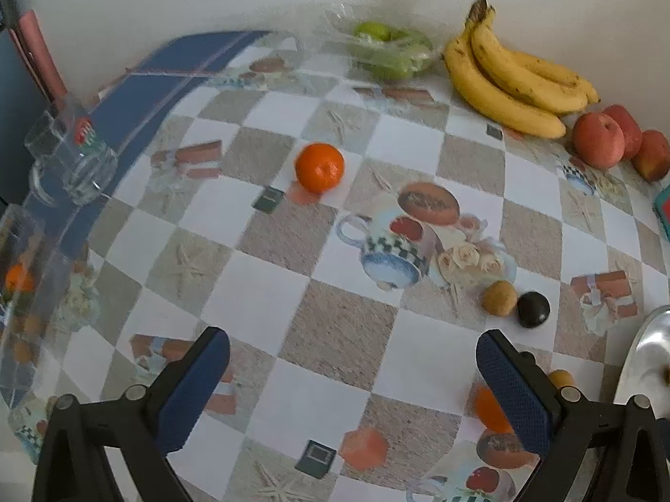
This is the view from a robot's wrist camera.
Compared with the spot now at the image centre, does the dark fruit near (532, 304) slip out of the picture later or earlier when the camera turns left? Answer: Earlier
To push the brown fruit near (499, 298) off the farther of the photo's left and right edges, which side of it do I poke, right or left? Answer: Right
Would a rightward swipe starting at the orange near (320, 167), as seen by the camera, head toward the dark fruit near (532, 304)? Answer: Yes
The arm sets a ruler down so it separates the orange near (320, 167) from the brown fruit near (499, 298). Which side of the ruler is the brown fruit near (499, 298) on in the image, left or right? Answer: Right
